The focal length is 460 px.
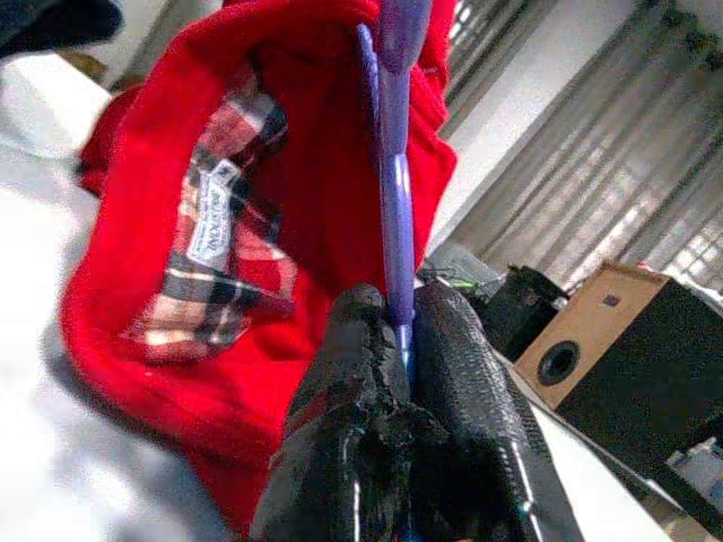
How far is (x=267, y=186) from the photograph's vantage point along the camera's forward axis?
0.704 ft

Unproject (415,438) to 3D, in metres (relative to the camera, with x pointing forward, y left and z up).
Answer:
(0.058, -0.007, -0.022)

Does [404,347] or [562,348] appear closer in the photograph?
[404,347]

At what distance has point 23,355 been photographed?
148 millimetres

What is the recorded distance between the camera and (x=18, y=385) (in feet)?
0.450

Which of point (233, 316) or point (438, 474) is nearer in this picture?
point (438, 474)

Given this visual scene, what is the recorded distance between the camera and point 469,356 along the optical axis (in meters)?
0.068

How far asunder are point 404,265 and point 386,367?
0.022m

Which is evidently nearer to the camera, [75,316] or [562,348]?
[75,316]

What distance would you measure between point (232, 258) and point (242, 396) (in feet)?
0.204

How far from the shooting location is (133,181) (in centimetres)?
16.4

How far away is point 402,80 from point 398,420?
0.052 metres

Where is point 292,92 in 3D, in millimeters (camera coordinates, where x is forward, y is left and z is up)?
(191, 28, 74)

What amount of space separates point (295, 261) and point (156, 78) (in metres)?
0.100

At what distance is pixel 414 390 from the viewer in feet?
0.233

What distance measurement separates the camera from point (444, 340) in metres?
0.073

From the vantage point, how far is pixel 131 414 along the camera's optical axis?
15.1cm

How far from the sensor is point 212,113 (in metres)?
0.179

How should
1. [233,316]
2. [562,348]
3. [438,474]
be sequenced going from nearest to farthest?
[438,474]
[233,316]
[562,348]

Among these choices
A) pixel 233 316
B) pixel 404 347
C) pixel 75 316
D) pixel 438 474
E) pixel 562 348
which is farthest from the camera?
pixel 562 348

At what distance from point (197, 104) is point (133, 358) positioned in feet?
0.317

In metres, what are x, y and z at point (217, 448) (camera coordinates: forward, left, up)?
(0.153, 0.047, -0.062)
